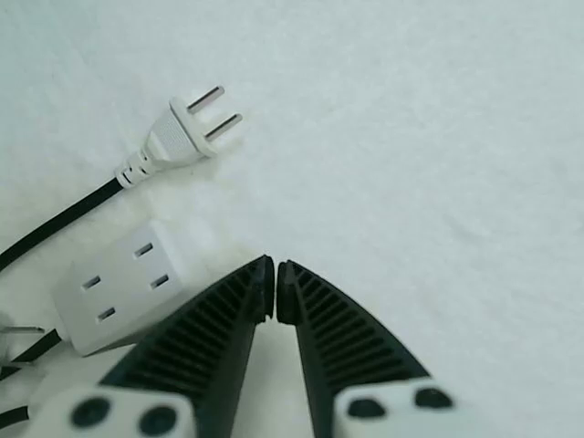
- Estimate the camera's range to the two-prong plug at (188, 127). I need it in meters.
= 0.152
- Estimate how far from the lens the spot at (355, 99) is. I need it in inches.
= 6.3
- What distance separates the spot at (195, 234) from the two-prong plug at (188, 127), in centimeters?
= 4.1
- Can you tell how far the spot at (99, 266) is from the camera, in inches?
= 5.6
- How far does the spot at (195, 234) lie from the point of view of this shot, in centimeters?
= 16.1
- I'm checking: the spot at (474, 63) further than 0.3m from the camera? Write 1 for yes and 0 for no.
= 0
